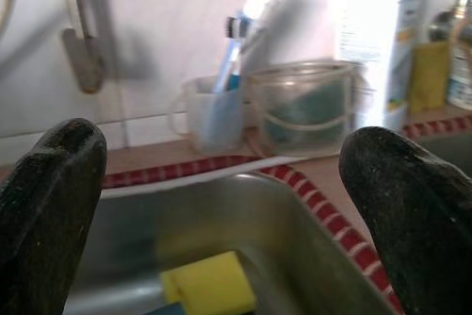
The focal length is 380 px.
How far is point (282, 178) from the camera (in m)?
0.40
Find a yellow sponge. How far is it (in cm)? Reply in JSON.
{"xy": [211, 287], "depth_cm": 41.8}
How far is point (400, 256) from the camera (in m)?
0.08
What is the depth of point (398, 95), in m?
0.43
